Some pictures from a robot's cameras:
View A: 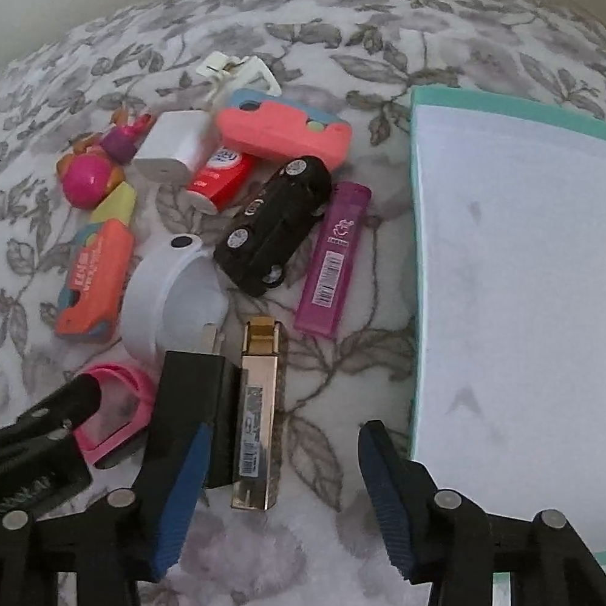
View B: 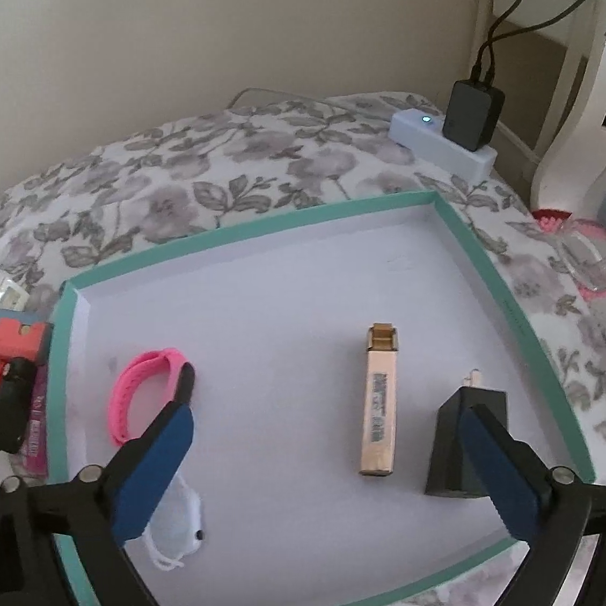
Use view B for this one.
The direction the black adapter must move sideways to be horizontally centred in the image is left.
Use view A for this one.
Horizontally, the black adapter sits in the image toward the left.
